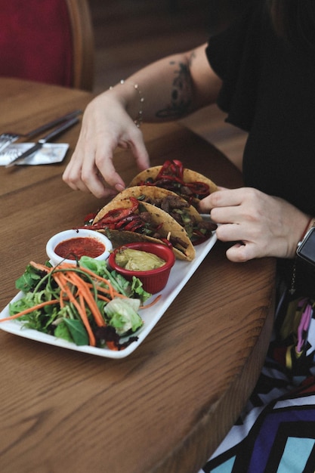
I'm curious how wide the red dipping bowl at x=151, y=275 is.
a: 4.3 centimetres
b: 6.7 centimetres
b
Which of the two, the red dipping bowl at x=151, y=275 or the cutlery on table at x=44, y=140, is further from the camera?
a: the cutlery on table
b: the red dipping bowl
a
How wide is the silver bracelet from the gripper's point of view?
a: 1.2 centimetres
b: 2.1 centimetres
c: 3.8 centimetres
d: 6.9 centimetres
d
